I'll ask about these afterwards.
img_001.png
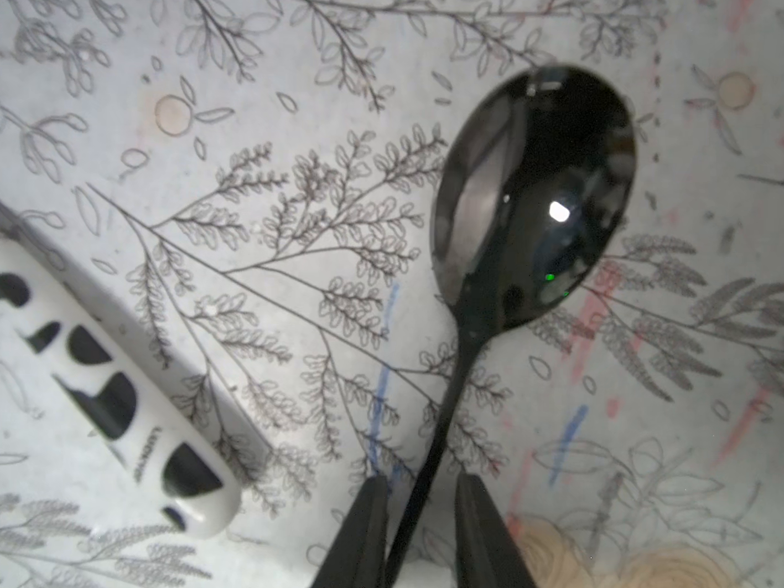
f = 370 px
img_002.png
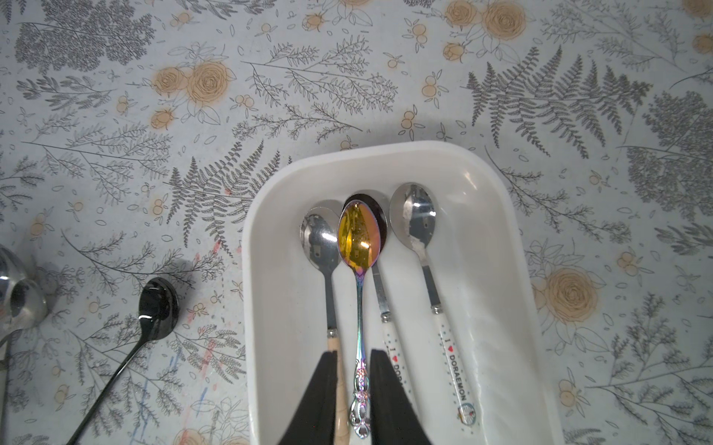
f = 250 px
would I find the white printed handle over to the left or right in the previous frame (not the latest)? left
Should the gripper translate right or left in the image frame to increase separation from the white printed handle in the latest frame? left
